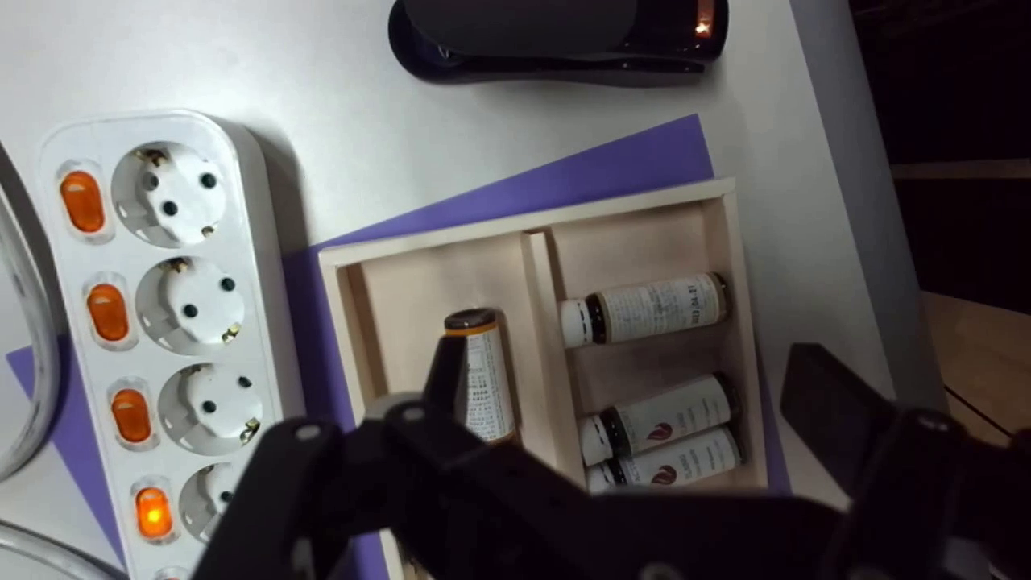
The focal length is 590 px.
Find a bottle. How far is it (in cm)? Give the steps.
Location: (631, 428)
Edge pixels: (581, 444), (735, 393)
Size in the image = √((735 − 581)² + (444 − 393)²) = 162 px
Physical size ≈ 7.7 cm
Depth = focal length × physical size / size in the image = 590 × 7.7 / 162 = 28.0 cm
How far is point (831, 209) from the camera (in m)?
0.296
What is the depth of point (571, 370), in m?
0.286
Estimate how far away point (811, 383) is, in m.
0.145
